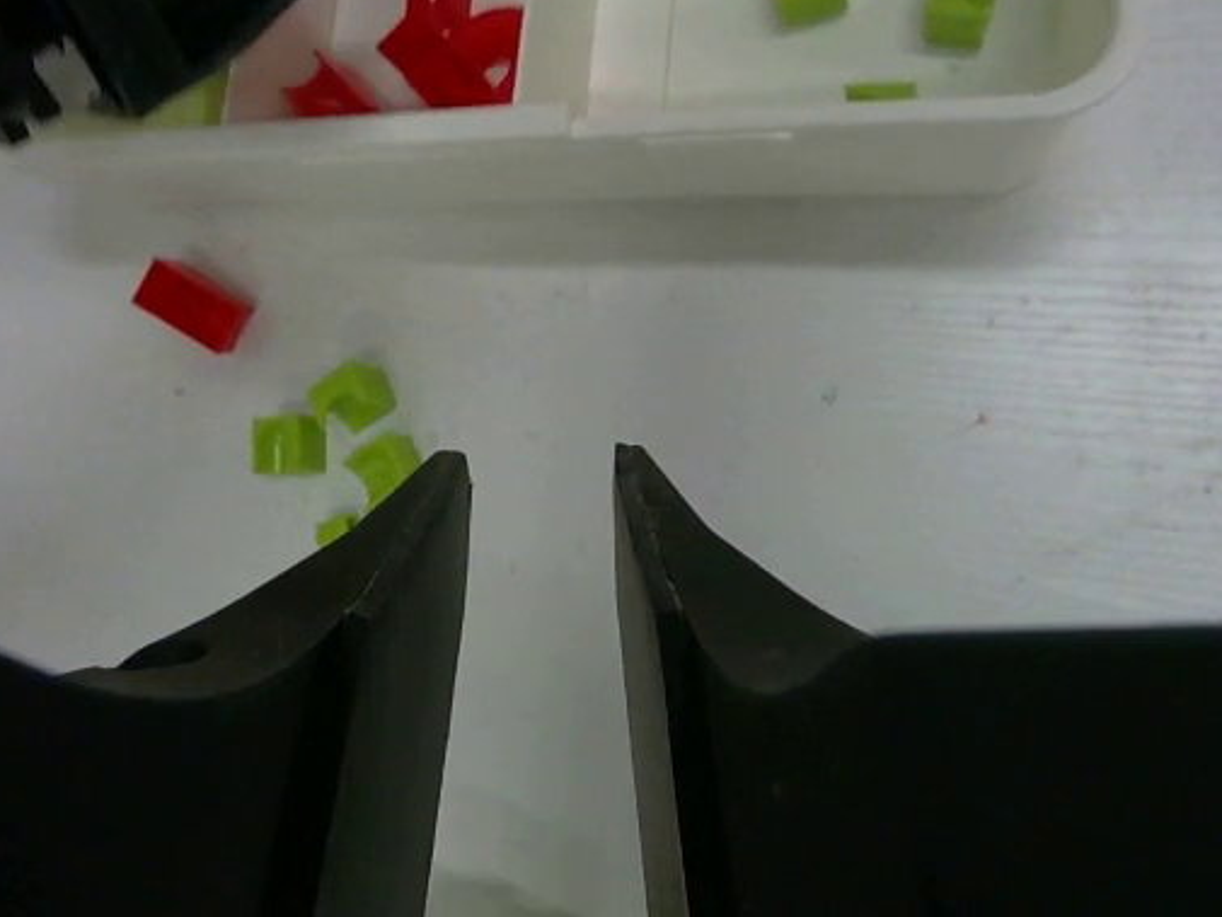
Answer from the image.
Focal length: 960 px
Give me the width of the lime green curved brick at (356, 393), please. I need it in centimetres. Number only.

2.0

